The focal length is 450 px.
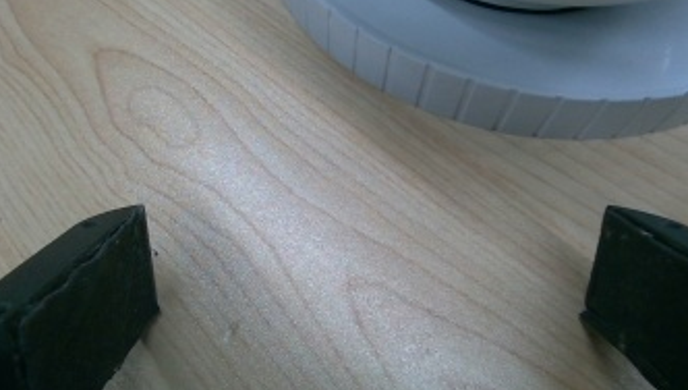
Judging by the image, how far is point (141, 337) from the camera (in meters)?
0.091

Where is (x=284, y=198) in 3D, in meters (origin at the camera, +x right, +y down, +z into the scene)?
(-0.014, 0.001, 0.106)

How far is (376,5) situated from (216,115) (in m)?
0.050

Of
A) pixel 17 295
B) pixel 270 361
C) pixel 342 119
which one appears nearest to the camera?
pixel 17 295

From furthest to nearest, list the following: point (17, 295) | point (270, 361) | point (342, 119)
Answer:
point (342, 119), point (270, 361), point (17, 295)

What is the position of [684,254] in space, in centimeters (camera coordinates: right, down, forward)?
(5.0, 0.9, 6.7)

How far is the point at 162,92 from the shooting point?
0.120 metres

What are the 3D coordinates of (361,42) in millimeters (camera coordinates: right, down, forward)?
(4, -39, 114)

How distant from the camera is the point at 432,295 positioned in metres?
0.097

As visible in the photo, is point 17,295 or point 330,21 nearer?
point 17,295

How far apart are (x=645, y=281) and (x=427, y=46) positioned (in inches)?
2.70

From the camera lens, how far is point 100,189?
106 millimetres

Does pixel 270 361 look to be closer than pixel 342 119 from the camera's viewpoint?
Yes

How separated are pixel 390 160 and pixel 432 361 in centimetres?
4.7

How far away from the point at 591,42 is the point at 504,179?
0.042m

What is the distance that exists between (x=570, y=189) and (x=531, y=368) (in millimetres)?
44

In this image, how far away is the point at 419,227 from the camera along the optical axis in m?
0.104

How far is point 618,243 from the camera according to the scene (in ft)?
0.251

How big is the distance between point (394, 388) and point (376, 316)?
0.014m

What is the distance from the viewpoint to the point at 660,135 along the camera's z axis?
0.117 meters

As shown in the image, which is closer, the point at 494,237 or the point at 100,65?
the point at 494,237

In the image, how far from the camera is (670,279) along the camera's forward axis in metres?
0.068

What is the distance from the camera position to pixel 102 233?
2.74 inches
